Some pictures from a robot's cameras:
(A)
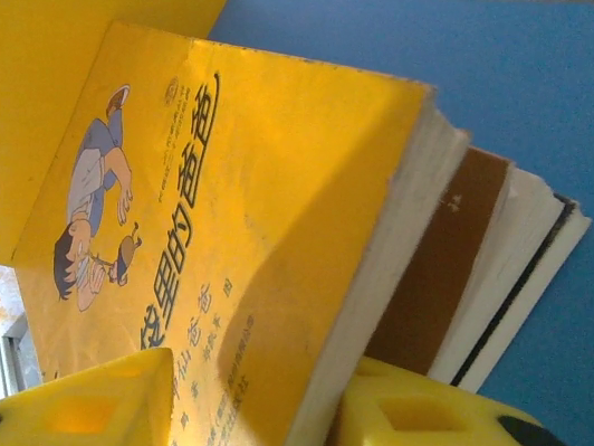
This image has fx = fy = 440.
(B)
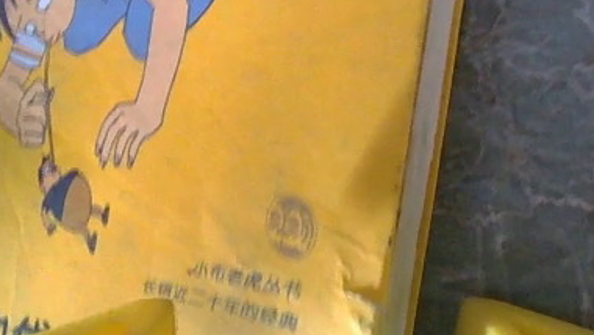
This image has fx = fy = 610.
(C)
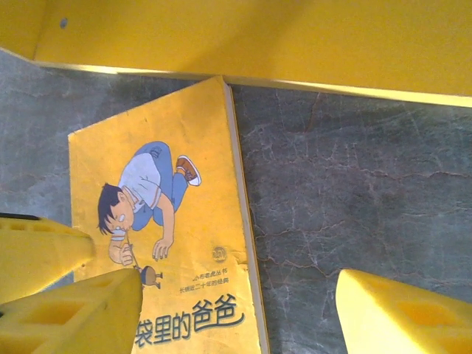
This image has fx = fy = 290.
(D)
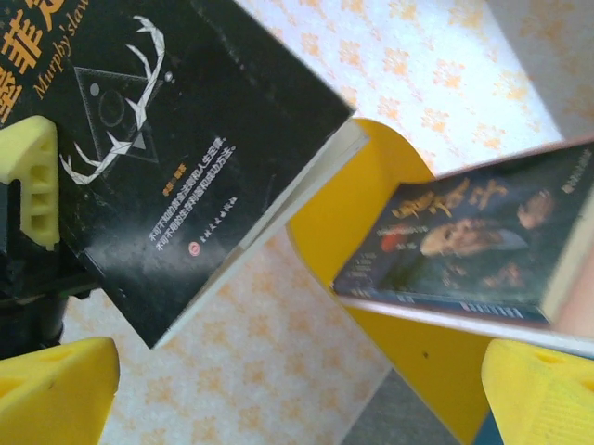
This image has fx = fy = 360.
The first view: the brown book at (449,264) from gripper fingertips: 0.046 m
